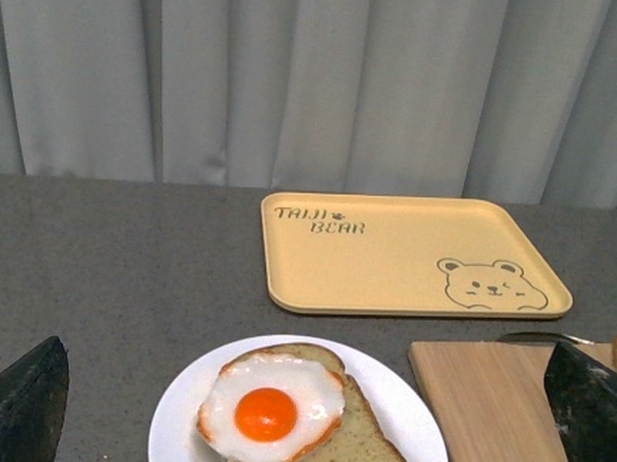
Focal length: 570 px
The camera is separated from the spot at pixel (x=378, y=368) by 44 cm.
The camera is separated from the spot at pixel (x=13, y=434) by 7 cm.
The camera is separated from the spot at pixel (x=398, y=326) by 55 cm.
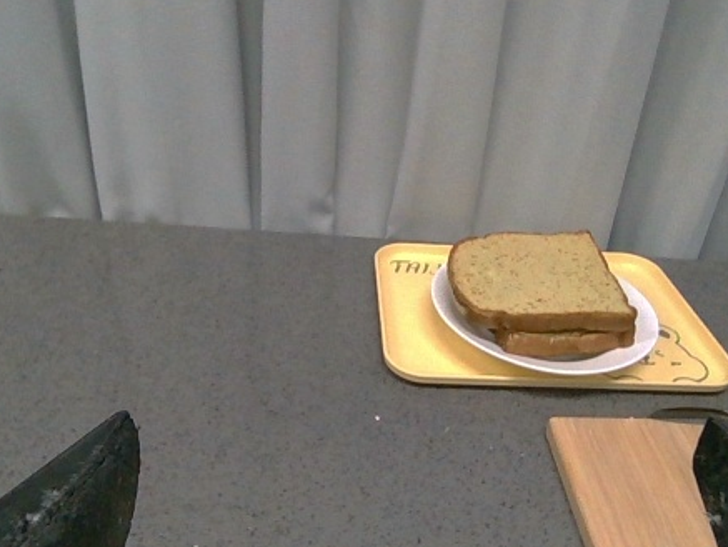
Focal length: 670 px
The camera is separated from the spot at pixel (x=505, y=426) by 50 cm.
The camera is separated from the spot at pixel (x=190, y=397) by 51 cm.
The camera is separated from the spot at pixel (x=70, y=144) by 73 cm.
